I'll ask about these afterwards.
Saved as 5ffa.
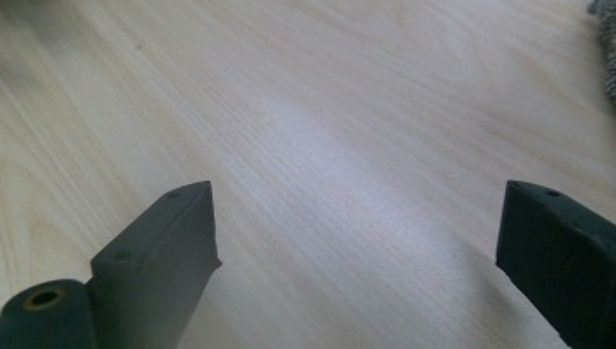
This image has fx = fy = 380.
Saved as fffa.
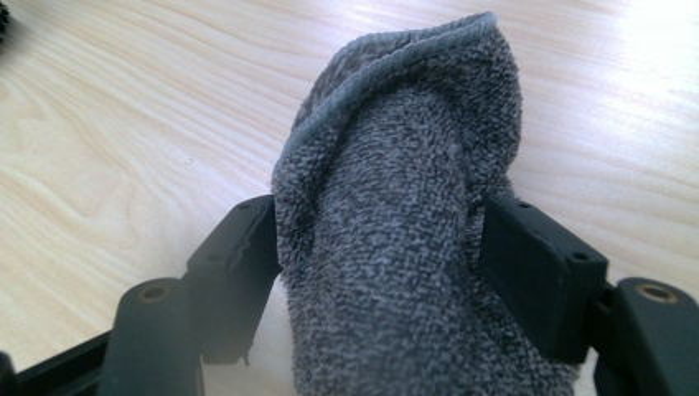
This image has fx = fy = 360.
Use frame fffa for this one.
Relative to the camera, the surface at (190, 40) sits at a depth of 23.3 centimeters.
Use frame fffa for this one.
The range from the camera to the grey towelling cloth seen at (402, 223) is 8.1 centimeters.
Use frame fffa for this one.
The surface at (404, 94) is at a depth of 9.8 centimeters.
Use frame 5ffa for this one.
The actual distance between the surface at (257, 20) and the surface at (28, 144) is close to 12.2 centimeters.
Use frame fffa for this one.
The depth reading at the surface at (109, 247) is 15.8 centimeters.
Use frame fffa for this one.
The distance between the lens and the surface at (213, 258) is 7.1 centimeters.
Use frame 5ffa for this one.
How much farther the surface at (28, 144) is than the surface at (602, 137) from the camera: 5.2 centimeters.
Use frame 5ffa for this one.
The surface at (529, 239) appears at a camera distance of 8.1 centimeters.
